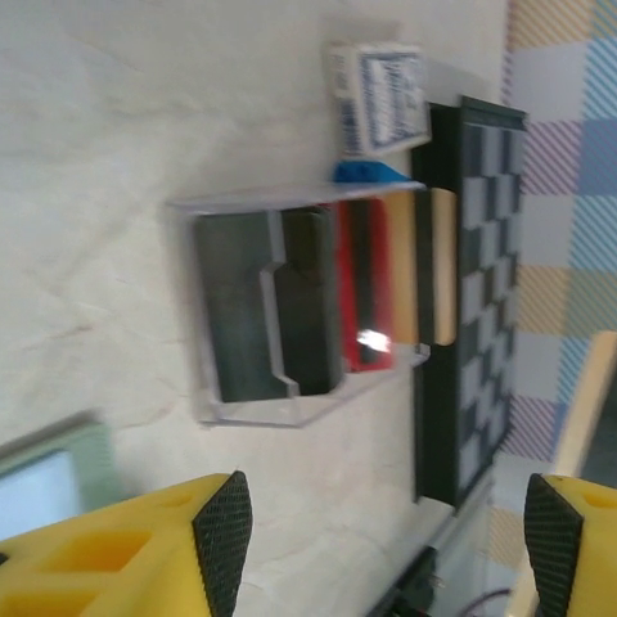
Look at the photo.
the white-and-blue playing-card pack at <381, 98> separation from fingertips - 27.3 cm
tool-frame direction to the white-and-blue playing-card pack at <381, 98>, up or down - up
